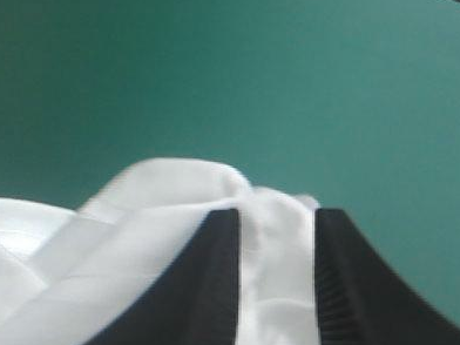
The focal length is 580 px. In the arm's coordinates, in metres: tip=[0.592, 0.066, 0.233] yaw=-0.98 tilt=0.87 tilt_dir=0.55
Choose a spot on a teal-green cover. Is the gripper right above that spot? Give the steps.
Teal-green cover: pixel (88, 25)
Going straight down, the gripper lands at: (252, 326)
Offset right in the image ≈ -0.094 m
Offset up in the image ≈ 0.161 m
Image right, in the arm's axes = (cos(yaw), sin(yaw)) = (cos(-0.98), sin(-0.98)) = (0.557, -0.830)
Image up, in the arm's axes = (-sin(yaw), cos(yaw)) = (0.830, 0.557)
Move = offset right × image right + offset up × image up = -0.094 × (0.557, -0.830) + 0.161 × (0.830, 0.557) = (0.081, 0.168) m
Target = tip + move = (0.592, 0.066) + (0.081, 0.168) = (0.673, 0.234) m
Distance to move = √(0.081² + 0.168²) = 0.187 m
Lined up (within 0.02 m)? 0.187 ≥ 0.02, so no
